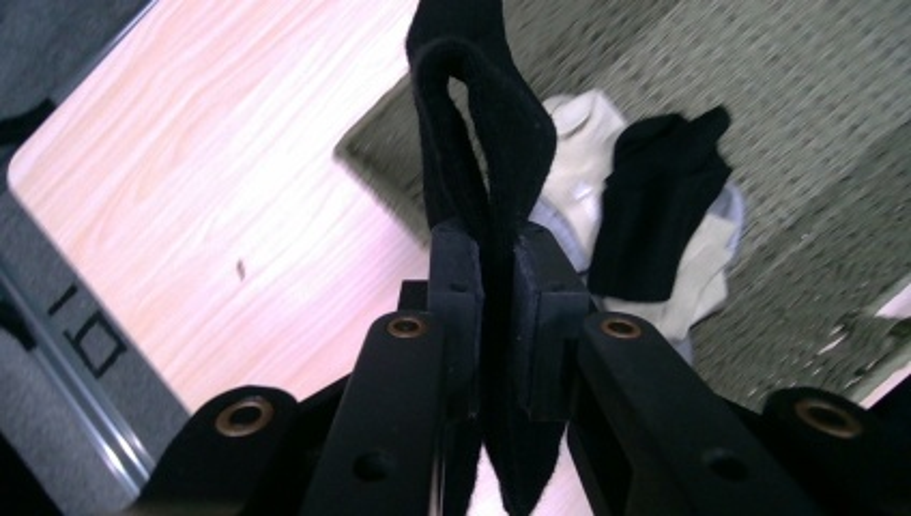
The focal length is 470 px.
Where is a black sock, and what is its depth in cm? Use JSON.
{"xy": [664, 181], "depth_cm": 28.0}
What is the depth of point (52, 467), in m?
1.140
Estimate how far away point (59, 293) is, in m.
1.140
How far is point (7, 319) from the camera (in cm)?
116.5
